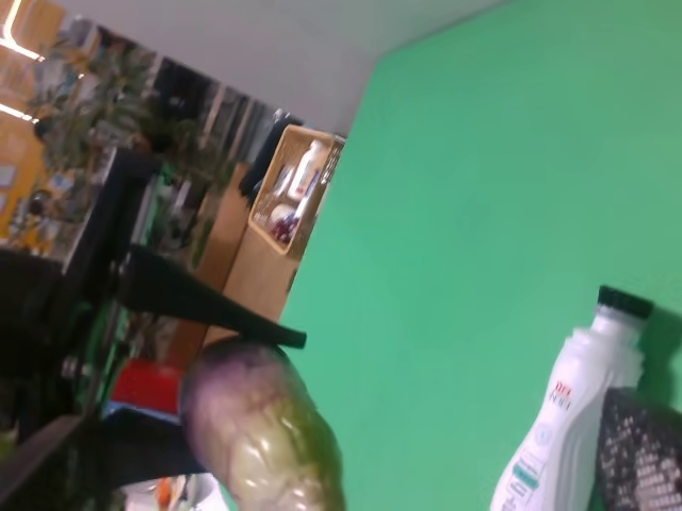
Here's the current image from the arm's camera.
Would a student be correct in claiming the camera is closer to the eggplant at [268, 427] than to the bottle at [565, 427]?
Yes

If pixel size alone were used to judge real size, would that method overestimate or underestimate the eggplant at [268, 427] relative to the bottle at [565, 427]?
Overestimate

If the arm adds an item to the left end of the row formed by the eggplant at [268, 427] and the bottle at [565, 427], which one does it go next to, the eggplant at [268, 427] or the bottle at [565, 427]?
The eggplant

Suppose the image is cut down the middle and the two halves trade places. Would the bottle at [565, 427] then sit in the right-hand half?
No

